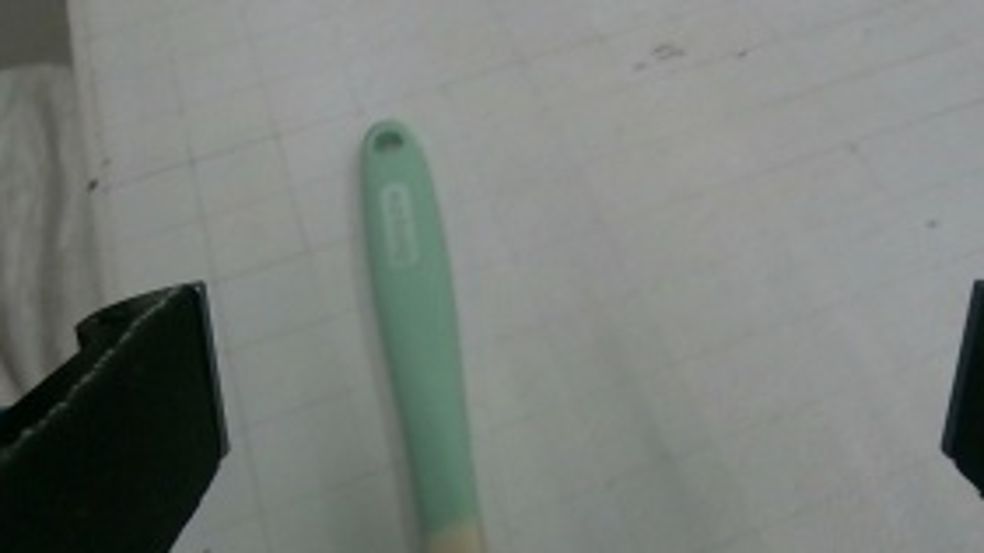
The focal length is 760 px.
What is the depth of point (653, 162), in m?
0.20
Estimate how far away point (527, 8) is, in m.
0.23
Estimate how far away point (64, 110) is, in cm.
29.1
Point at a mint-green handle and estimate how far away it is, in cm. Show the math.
Position in the image: (404, 250)
Edge pixels: (382, 332), (452, 322)
Size in the image = √((452 - 382)² + (332 - 322)²) = 71 px
Real size ≈ 1.7 cm
Depth = focal length × real size / size in the image = 760 × 1.7 / 71 = 18.2 cm
